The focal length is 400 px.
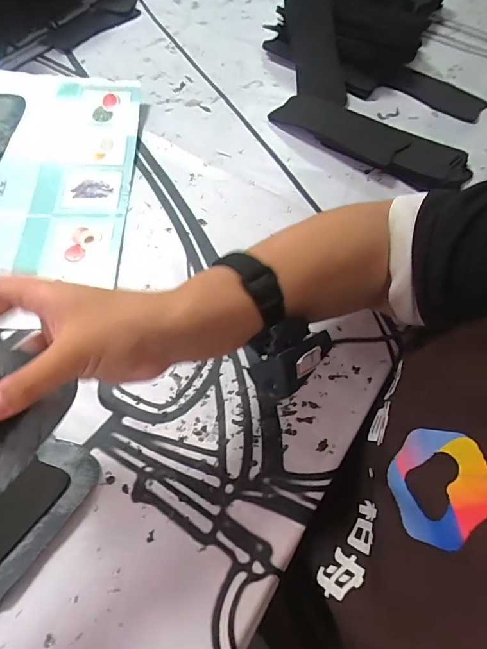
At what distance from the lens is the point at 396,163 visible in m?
0.50

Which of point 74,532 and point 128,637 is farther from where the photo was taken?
point 74,532

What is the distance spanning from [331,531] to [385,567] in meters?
0.08

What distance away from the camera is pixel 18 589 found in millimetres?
292

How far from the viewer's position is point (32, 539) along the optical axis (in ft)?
1.00

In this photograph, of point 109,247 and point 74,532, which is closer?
point 74,532

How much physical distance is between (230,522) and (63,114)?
56.8 centimetres

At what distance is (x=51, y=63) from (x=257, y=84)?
0.34 m

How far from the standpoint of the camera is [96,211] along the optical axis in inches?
18.83

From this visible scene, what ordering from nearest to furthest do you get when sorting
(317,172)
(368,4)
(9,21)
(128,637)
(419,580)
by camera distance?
(419,580)
(128,637)
(317,172)
(368,4)
(9,21)

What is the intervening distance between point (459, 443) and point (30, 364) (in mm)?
266

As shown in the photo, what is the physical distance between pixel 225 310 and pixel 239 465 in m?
0.16

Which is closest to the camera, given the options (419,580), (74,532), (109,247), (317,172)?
(419,580)

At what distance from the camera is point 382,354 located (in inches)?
15.48

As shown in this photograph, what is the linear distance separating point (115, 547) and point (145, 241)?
0.32m

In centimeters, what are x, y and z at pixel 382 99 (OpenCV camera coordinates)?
(21.1, -34.4, 59.9)

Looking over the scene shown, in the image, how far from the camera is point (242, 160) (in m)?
0.54

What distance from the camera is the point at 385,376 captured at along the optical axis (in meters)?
0.38

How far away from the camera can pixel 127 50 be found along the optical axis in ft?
2.16

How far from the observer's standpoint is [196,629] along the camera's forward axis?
0.29 m

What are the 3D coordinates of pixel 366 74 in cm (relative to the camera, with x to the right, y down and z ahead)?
(18.9, -38.7, 60.7)

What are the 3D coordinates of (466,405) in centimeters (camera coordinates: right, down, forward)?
(14.8, 5.4, 26.5)
